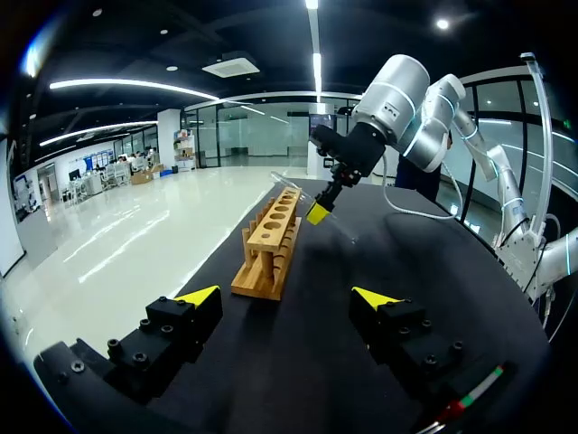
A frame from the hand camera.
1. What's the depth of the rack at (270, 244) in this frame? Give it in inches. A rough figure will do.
Maybe 8 inches.
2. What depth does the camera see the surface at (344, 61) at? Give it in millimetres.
I'd estimate 2854 millimetres.
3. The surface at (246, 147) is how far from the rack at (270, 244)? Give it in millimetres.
It comes to 6453 millimetres.
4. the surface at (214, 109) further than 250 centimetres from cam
yep
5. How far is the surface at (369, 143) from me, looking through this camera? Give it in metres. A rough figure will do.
The surface at (369, 143) sits about 0.27 metres away.
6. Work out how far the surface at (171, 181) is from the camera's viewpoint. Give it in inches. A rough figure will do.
Close to 190 inches.
